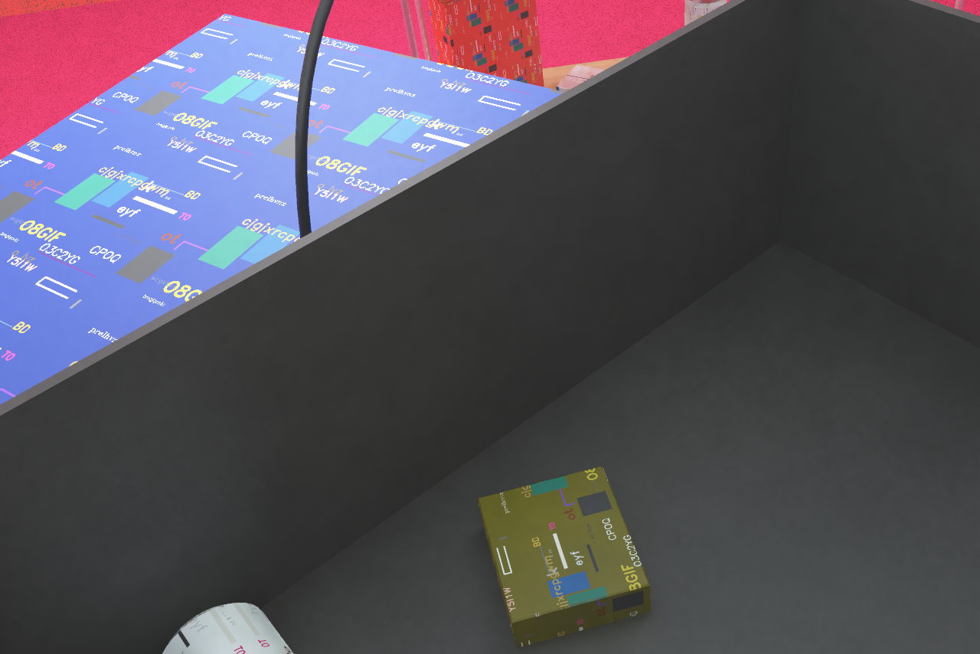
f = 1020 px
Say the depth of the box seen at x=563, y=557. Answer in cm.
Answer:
56.5
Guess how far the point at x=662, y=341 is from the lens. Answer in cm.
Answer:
71.5
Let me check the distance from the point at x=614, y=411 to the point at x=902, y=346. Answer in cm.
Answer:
19.9
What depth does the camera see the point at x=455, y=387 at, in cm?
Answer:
61.2
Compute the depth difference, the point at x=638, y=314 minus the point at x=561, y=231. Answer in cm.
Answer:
9.7
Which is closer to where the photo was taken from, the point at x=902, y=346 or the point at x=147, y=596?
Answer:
point at x=147, y=596
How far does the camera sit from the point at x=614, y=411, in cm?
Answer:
67.3
